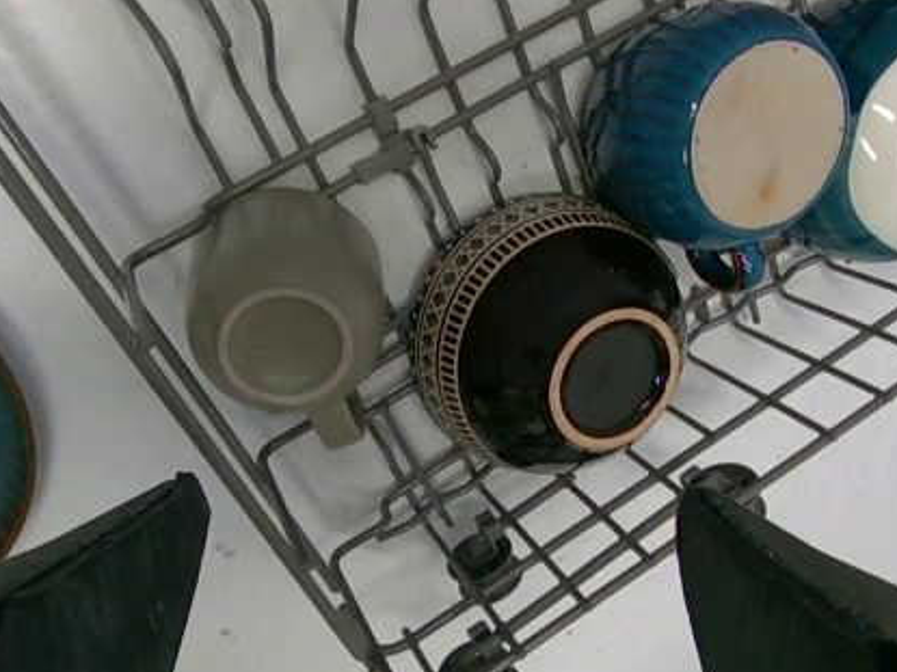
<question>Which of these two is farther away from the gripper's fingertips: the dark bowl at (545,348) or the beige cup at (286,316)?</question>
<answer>The dark bowl.</answer>
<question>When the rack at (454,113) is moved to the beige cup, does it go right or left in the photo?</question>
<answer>Left.</answer>
